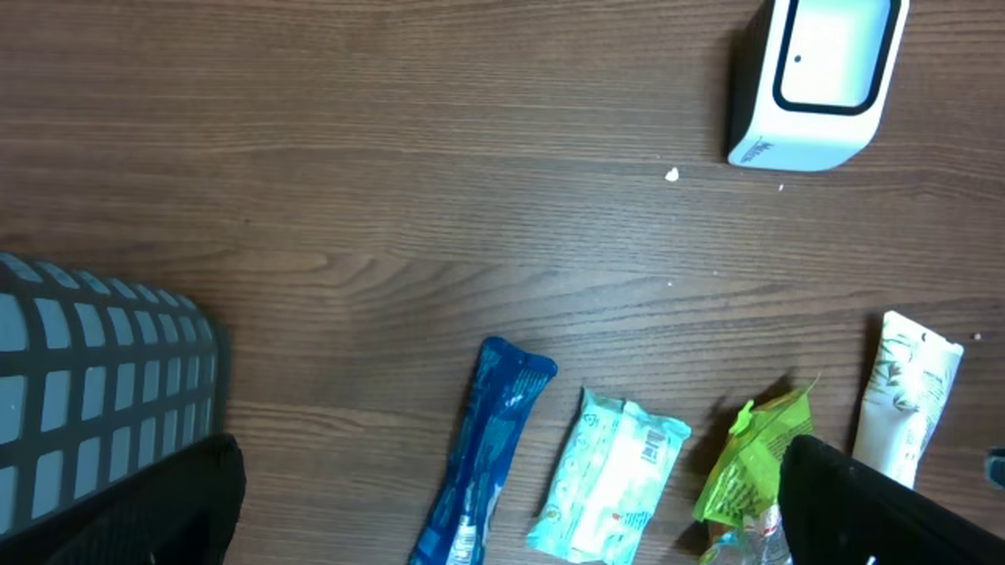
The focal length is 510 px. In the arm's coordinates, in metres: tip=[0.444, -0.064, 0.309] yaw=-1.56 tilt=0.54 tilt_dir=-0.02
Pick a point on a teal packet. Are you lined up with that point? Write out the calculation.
Teal packet: pixel (622, 448)
Going straight down, the gripper lands at: (496, 362)
Error right in the image ≈ 0.093 m
Error up in the image ≈ -0.061 m
Image right, in the arm's axes = (cos(yaw), sin(yaw)) = (cos(-1.56), sin(-1.56)) = (0.011, -1.000)
Image up, in the arm's axes = (-sin(yaw), cos(yaw)) = (1.000, 0.011)
Move = error right * image right + error up * image up = 0.093 * (0.011, -1.000) + (-0.061) * (1.000, 0.011) = (-0.060, -0.094) m
Goal = tip + move = (0.444, -0.064) + (-0.060, -0.094) = (0.384, -0.158) m
Length of the move = sqrt((-0.060)^2 + (-0.094)^2) = 0.112 m
Lined up (within 0.02 m)? 0.112 >= 0.02, so no
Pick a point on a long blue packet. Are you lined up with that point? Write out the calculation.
Long blue packet: pixel (514, 374)
Going straight down, the gripper lands at: (496, 362)
Error right in the image ≈ 0.013 m
Error up in the image ≈ -0.007 m
Image right, in the arm's axes = (cos(yaw), sin(yaw)) = (cos(-1.56), sin(-1.56)) = (0.011, -1.000)
Image up, in the arm's axes = (-sin(yaw), cos(yaw)) = (1.000, 0.011)
Move = error right * image right + error up * image up = 0.013 * (0.011, -1.000) + (-0.007) * (1.000, 0.011) = (-0.007, -0.013) m
Goal = tip + move = (0.444, -0.064) + (-0.007, -0.013) = (0.437, -0.077) m
Length of the move = sqrt((-0.007)^2 + (-0.013)^2) = 0.015 m
Lined up (within 0.02 m)? 0.015 < 0.02, so yes
